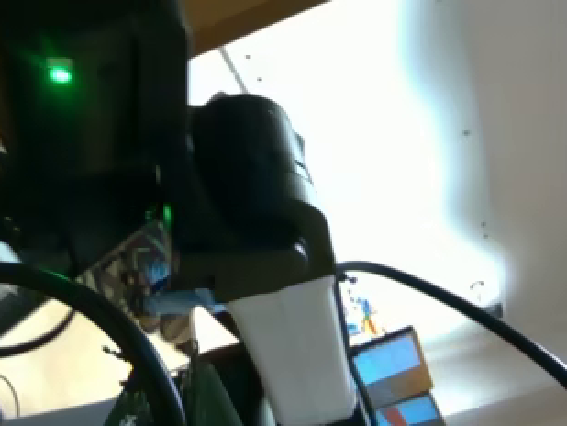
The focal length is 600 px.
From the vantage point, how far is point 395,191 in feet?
11.125

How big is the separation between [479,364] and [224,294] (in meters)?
4.708

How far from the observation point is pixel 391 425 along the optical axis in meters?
2.237

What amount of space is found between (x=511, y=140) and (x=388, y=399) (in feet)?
5.849

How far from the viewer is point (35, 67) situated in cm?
16.6

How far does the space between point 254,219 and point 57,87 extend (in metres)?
0.094

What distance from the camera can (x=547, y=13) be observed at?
2.734 metres

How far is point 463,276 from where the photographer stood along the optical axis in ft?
13.030

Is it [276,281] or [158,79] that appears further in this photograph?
[276,281]

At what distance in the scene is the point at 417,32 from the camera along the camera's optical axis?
2693mm

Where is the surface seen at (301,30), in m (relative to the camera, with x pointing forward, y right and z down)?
(2.618, 0.074, -0.802)

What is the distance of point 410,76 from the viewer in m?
2.854

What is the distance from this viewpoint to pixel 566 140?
327.9cm

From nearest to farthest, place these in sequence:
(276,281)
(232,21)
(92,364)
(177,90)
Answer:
(177,90)
(276,281)
(232,21)
(92,364)

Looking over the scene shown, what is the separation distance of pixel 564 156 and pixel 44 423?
338.3 centimetres

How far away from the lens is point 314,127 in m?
2.994

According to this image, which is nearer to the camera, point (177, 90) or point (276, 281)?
point (177, 90)

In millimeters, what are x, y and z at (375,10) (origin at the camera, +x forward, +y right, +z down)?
(2590, 382, -868)

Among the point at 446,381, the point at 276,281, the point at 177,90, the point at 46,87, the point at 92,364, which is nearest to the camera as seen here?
the point at 46,87

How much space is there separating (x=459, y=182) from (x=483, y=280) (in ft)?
2.995

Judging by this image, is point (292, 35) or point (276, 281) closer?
point (276, 281)

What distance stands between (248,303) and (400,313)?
391.9 centimetres

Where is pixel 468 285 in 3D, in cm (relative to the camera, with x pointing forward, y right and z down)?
(405.1, 115.2, 45.3)
